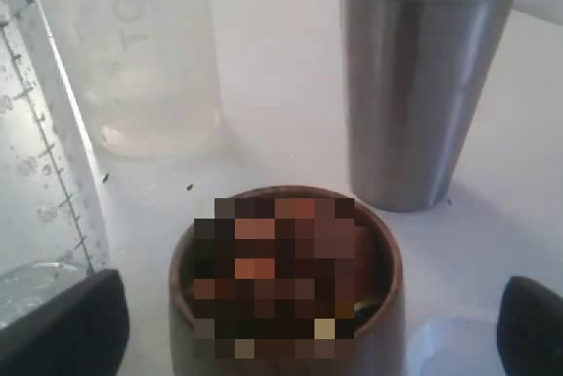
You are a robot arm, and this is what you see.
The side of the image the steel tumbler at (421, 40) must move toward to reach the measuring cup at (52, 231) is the left.
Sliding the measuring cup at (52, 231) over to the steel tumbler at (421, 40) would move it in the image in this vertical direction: up.
